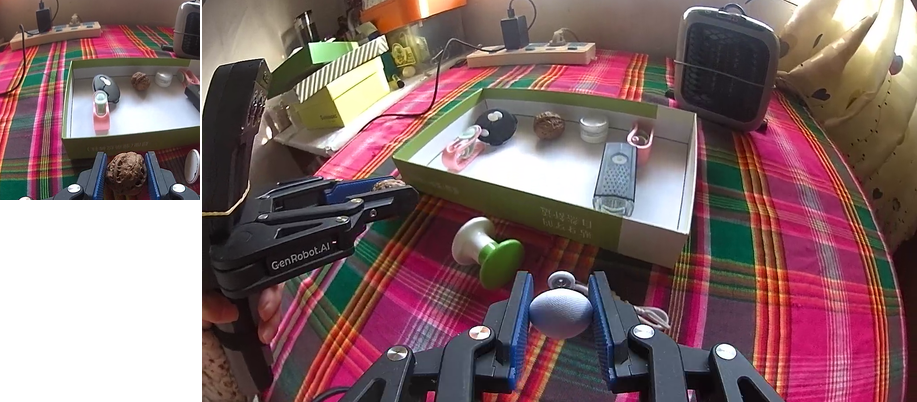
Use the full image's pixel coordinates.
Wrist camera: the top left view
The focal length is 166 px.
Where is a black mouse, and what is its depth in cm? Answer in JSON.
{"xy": [106, 87], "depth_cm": 21.2}
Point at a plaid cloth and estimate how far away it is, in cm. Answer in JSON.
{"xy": [4, 147], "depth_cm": 15.9}
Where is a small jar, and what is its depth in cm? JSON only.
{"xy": [163, 78], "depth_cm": 24.7}
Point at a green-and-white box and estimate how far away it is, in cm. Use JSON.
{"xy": [152, 141], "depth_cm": 15.9}
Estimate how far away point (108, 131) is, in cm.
18.8
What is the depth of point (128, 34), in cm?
43.9
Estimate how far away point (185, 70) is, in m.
0.279
